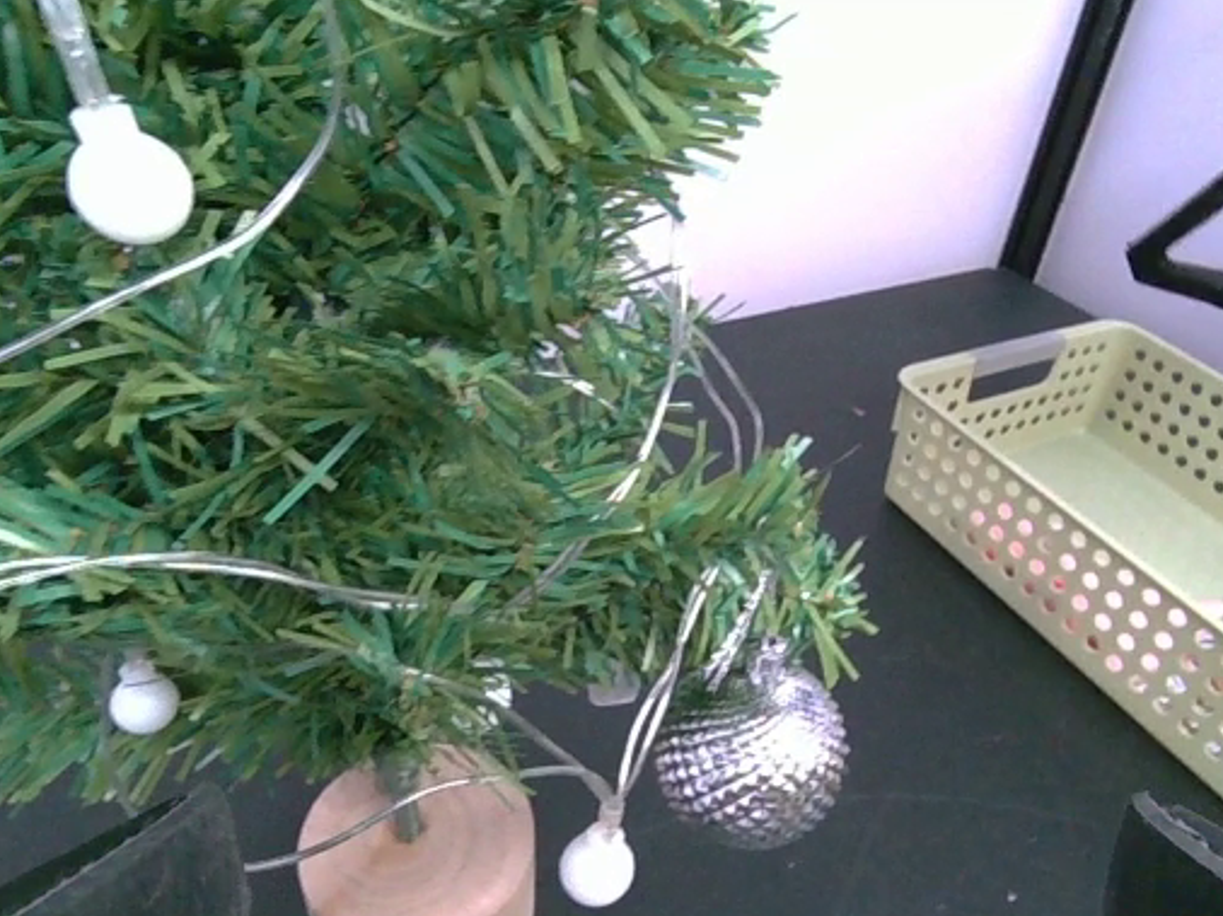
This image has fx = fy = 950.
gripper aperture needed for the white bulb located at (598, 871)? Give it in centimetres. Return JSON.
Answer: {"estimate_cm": 1.5}
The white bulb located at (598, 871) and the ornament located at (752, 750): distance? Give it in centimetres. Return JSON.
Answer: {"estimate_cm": 4.4}
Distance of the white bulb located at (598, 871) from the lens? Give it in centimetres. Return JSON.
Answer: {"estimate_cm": 19.7}
